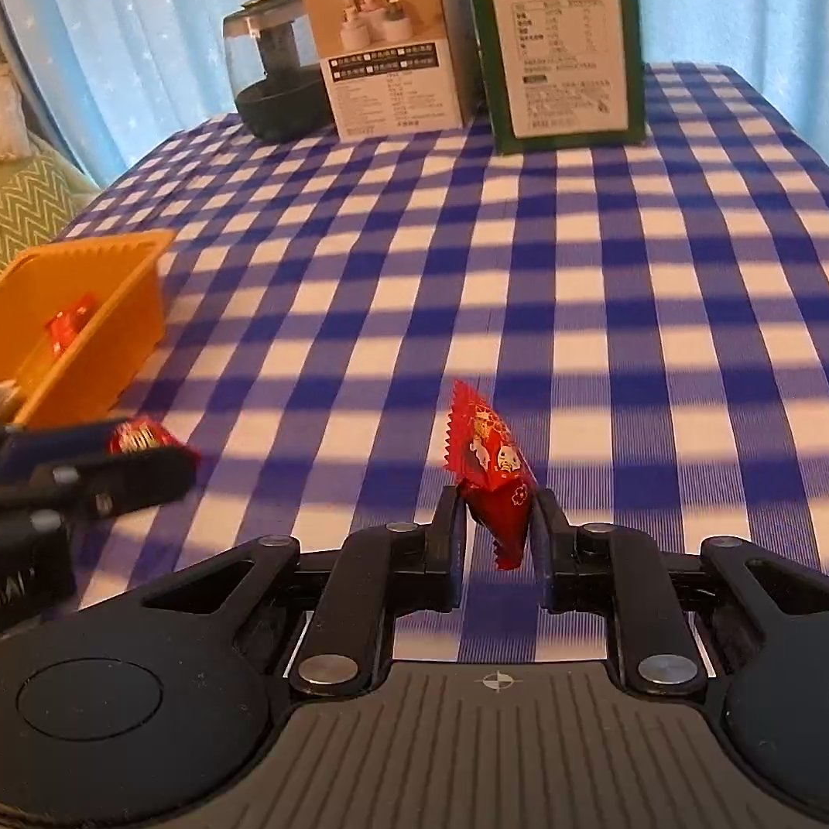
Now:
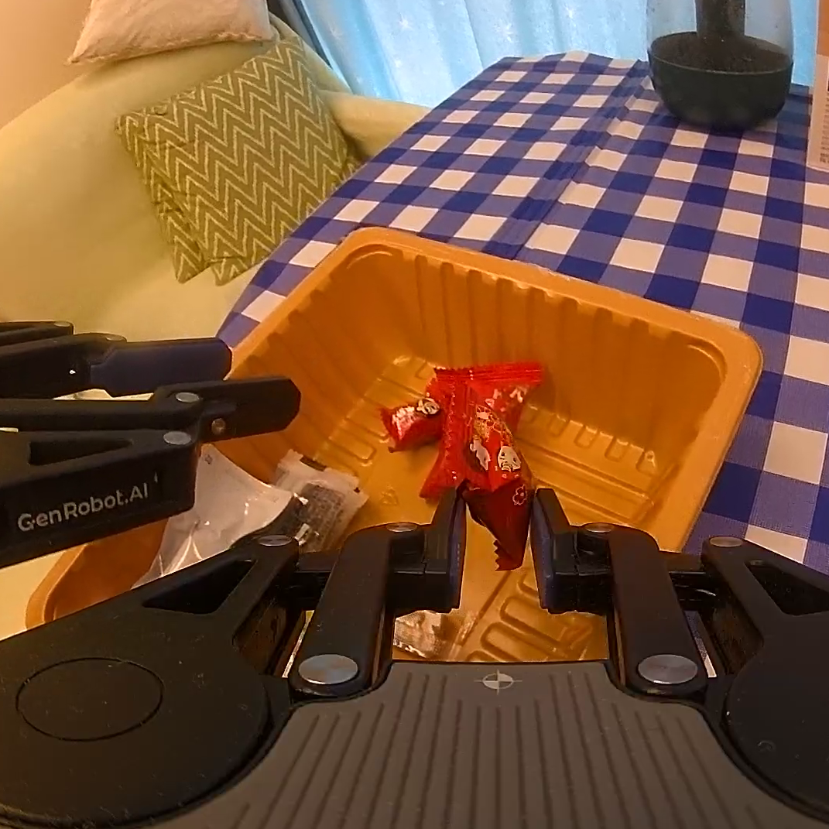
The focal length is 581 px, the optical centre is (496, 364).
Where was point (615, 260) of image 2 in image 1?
[178, 238]
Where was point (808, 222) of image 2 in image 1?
[316, 177]
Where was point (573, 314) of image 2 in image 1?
[103, 254]
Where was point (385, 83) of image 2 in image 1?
hidden
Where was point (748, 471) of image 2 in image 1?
[212, 320]
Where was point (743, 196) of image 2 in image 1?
[279, 176]
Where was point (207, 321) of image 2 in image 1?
hidden
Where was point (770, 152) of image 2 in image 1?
[316, 142]
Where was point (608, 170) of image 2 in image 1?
[199, 188]
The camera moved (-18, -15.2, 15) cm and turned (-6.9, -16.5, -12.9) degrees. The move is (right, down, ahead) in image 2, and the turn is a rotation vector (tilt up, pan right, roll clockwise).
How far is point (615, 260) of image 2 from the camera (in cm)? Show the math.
Same point in image 1: (178, 238)
Lens distortion: too large to triangulate
Depth ≈ 33.8 cm
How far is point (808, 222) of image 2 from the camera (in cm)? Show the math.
Same point in image 1: (316, 177)
Lens distortion: too large to triangulate
Depth ≈ 33.6 cm
